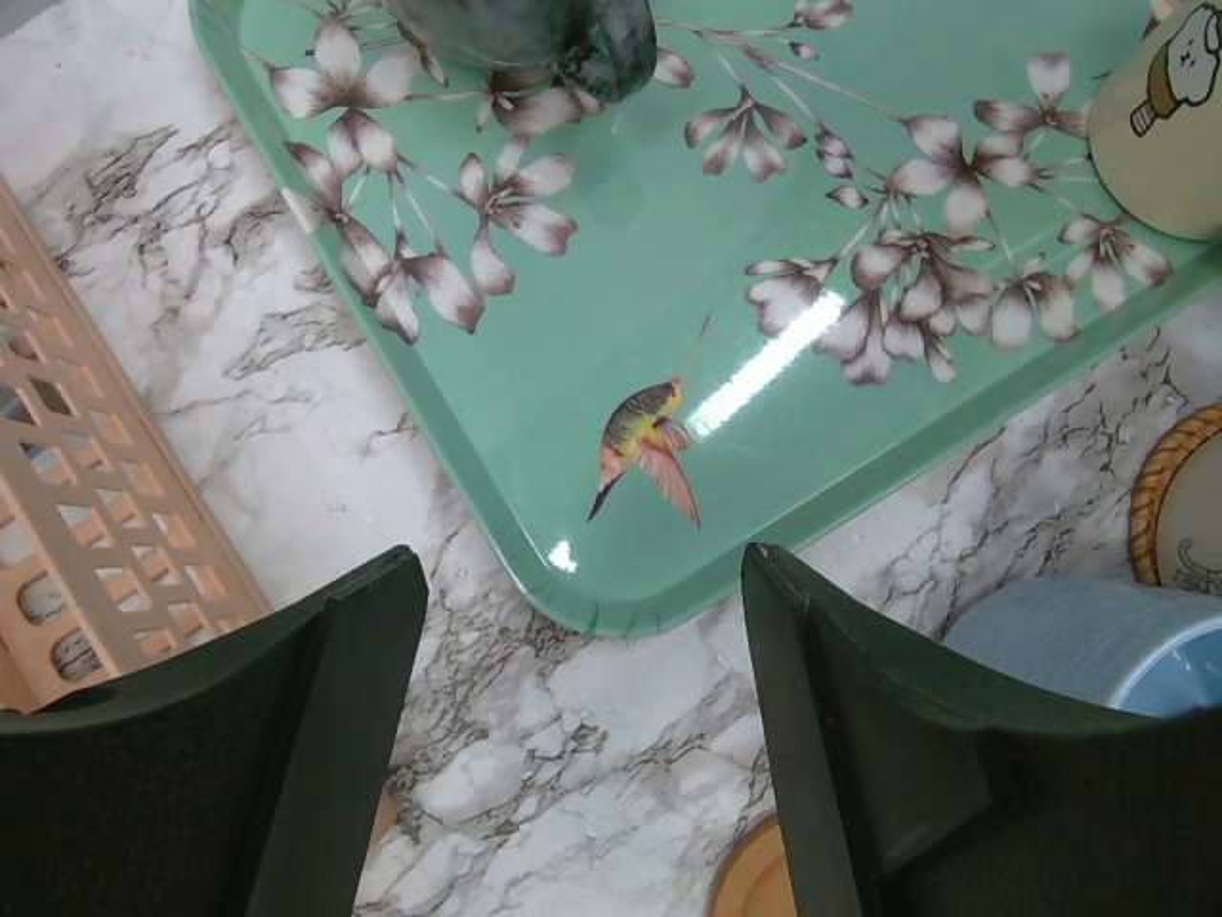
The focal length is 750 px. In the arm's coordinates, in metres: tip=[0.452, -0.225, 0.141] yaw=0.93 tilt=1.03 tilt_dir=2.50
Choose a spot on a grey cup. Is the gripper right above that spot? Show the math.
Grey cup: pixel (592, 62)
Spot straight below the gripper: (596, 573)
Error right in the image ≈ 0.000 m
Error up in the image ≈ 0.172 m
Image right, in the arm's axes = (cos(yaw), sin(yaw)) = (cos(0.93), sin(0.93)) = (0.598, 0.802)
Image up, in the arm's axes = (-sin(yaw), cos(yaw)) = (-0.802, 0.598)
Move = error right × image right + error up × image up = 0.000 × (0.598, 0.802) + 0.172 × (-0.802, 0.598) = (-0.138, 0.103) m
Goal = tip + move = (0.452, -0.225) + (-0.138, 0.103) = (0.314, -0.122) m
Length of the move = √((-0.138)² + 0.103²) = 0.172 m
Lined up (within 0.02 m)? 0.172 ≥ 0.02, so no
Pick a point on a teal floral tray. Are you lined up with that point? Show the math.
Teal floral tray: pixel (684, 319)
Spot straight below the gripper: (596, 573)
Error right in the image ≈ 0.033 m
Error up in the image ≈ 0.092 m
Image right, in the arm's axes = (cos(yaw), sin(yaw)) = (cos(0.93), sin(0.93)) = (0.598, 0.802)
Image up, in the arm's axes = (-sin(yaw), cos(yaw)) = (-0.802, 0.598)
Move = error right × image right + error up × image up = 0.033 × (0.598, 0.802) + 0.092 × (-0.802, 0.598) = (-0.054, 0.081) m
Goal = tip + move = (0.452, -0.225) + (-0.054, 0.081) = (0.398, -0.144) m
Length of the move = √((-0.054)² + 0.081²) = 0.097 m
Lined up (within 0.02 m)? 0.097 ≥ 0.02, so no
